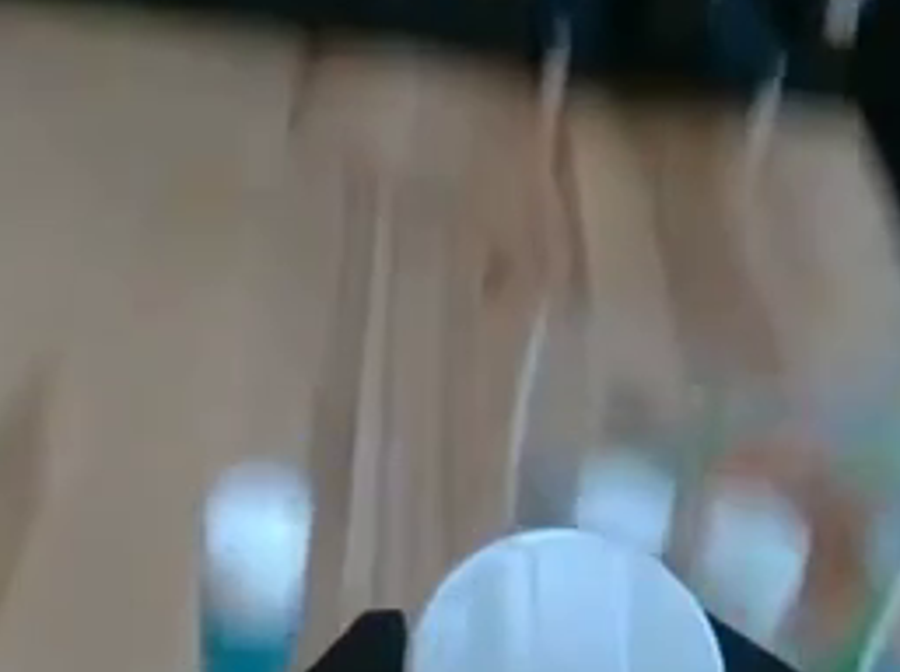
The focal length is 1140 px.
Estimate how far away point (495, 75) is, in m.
0.555
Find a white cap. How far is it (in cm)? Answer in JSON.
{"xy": [562, 645], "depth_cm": 7.6}
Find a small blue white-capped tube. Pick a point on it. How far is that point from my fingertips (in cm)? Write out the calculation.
Where the fingertips would meet: at (542, 647), depth ≈ 10.9 cm
Small blue white-capped tube: at (257, 523), depth ≈ 23.3 cm
Forward = object depth − fingertip depth = 23.3 − 10.9 = 12.4 cm
Right of the fingertips ≈ -4.6 cm
Down from the fingertips ≈ -0.4 cm
Straight-line distance = √(forward² + right² + down²) = √(12.4² + (-4.6)² + (-0.4)²) = 13.2 cm
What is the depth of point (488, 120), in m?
0.525
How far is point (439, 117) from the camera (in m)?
0.522
